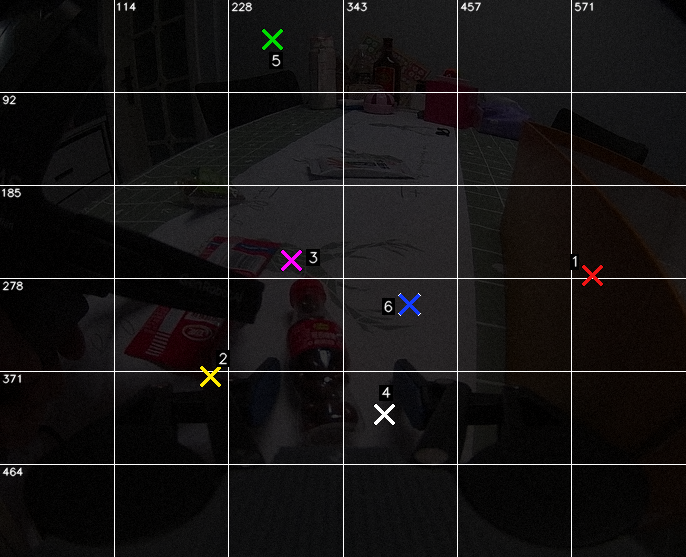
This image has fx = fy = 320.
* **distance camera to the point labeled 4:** 149 mm.
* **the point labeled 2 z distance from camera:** 164 mm.
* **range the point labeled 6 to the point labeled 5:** 1252 mm.
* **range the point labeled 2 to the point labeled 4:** 96 mm.
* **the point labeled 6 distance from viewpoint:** 211 mm.
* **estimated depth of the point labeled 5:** 943 mm.
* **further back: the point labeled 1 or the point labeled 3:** The point labeled 3.
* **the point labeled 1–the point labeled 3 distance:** 205 mm.
